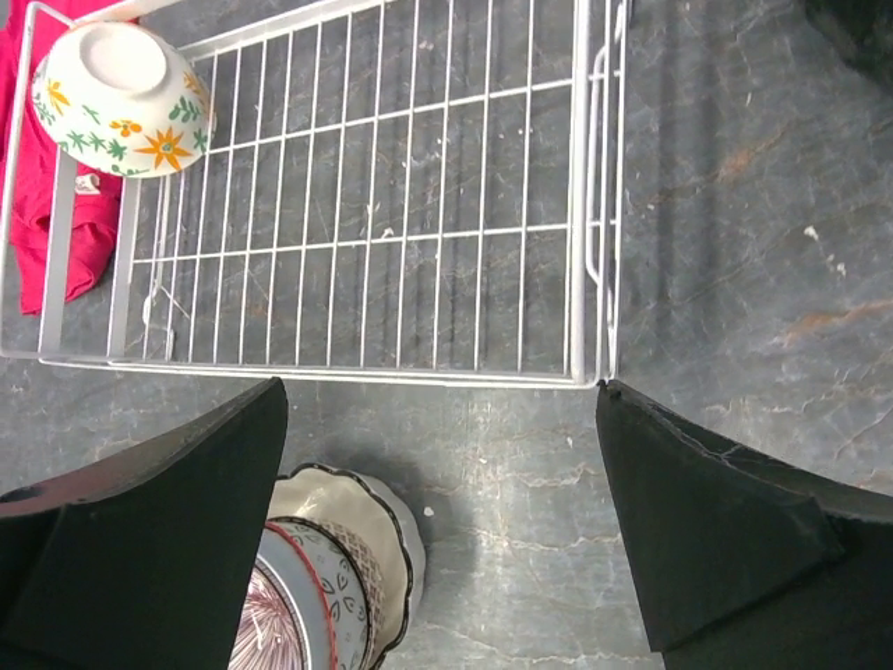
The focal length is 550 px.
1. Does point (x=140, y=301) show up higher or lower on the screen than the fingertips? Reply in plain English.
In the image, point (x=140, y=301) appears higher than the fingertips.
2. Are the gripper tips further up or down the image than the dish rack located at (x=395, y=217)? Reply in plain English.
The gripper tips are further down in the image.
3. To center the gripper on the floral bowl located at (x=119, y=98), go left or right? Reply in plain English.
Left, as far as I can tell.
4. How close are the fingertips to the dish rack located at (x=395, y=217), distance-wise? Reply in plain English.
About 11 inches straight-line.
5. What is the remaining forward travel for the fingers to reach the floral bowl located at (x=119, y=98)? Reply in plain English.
Something like 11 inches.
